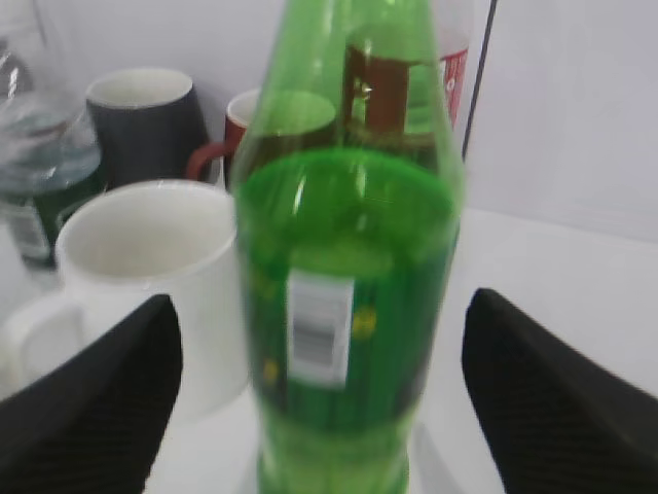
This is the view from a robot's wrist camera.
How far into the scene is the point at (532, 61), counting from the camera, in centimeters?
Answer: 35.3 centimeters
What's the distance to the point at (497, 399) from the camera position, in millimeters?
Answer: 103 millimeters
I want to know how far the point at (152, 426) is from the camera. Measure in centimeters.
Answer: 10.4 centimeters
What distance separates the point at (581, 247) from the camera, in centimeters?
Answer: 38.6 centimeters
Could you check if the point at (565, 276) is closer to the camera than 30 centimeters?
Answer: No
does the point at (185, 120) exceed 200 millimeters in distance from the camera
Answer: Yes
